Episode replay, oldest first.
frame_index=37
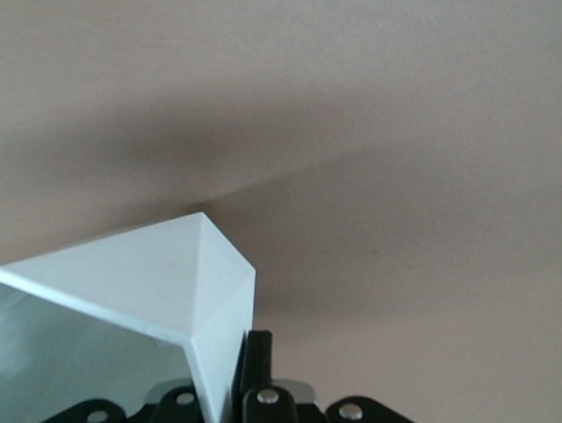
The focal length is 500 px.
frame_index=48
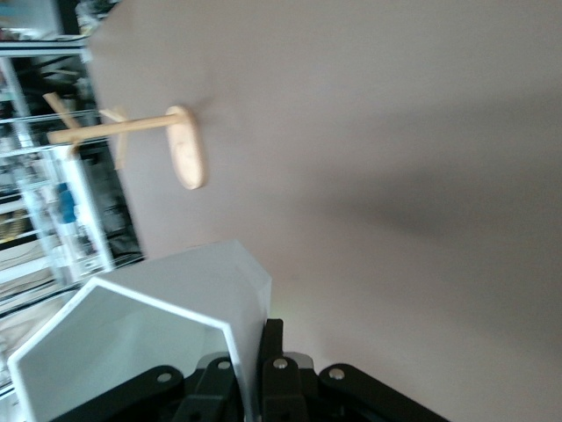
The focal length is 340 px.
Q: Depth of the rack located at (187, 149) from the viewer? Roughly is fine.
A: 92 centimetres
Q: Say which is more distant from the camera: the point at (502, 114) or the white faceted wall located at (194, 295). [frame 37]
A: the point at (502, 114)
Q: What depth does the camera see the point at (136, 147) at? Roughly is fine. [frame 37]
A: 22 centimetres
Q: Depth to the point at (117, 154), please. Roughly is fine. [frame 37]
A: 23 centimetres
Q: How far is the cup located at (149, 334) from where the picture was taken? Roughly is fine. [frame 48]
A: 17 centimetres
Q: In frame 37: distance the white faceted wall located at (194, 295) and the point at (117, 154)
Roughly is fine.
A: 12 centimetres
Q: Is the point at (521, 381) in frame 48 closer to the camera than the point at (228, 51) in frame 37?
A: no
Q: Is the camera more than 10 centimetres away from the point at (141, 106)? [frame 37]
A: yes
